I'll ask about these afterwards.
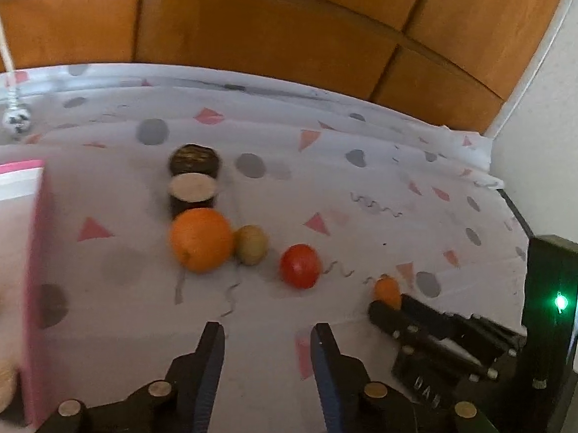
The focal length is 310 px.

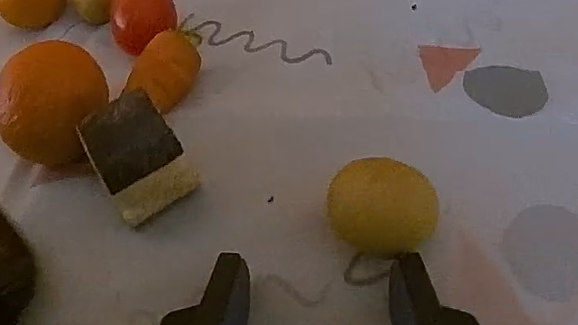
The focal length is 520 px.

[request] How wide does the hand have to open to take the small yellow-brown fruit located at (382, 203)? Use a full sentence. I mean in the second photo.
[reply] The small yellow-brown fruit located at (382, 203) measures 2.8 centimetres across.
